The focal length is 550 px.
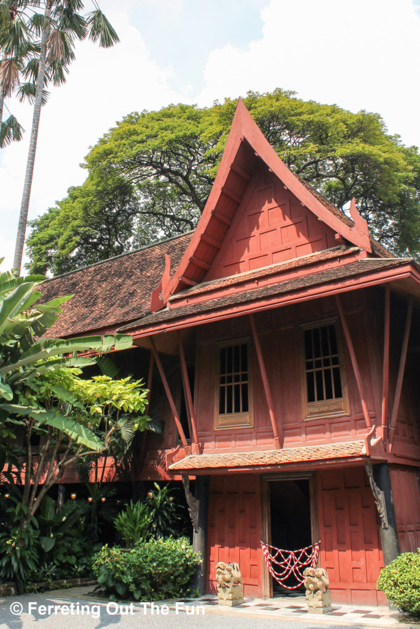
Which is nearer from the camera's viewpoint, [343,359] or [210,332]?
[343,359]

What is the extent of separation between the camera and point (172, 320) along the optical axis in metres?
11.2

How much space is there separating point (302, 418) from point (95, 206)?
71.3ft

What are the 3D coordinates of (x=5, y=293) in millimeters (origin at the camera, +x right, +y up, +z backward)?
(-3904, 406, -10477)

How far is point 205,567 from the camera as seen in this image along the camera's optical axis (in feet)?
35.9

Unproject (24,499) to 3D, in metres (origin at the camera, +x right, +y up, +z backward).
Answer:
(-3.77, -3.78, -11.16)

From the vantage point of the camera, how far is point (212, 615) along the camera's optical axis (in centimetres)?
865

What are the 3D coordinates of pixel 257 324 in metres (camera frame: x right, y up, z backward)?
(1.01, -0.20, -11.66)

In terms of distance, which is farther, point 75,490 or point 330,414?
point 75,490

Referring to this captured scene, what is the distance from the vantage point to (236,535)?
10867 millimetres

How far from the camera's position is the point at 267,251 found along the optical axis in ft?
40.9

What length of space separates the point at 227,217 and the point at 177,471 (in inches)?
237

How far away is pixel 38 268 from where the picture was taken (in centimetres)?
2955

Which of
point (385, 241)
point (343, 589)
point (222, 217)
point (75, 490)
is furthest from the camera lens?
point (385, 241)

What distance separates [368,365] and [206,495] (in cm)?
432

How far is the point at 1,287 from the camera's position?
409 inches

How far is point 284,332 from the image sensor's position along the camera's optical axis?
36.9 feet

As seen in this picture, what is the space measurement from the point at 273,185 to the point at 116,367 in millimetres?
5849

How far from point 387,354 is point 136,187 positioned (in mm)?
23474

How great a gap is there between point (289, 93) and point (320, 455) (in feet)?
73.9

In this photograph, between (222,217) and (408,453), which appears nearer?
(408,453)

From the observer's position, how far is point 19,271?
1468cm

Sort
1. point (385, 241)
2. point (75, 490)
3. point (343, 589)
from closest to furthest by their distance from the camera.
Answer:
1. point (343, 589)
2. point (75, 490)
3. point (385, 241)
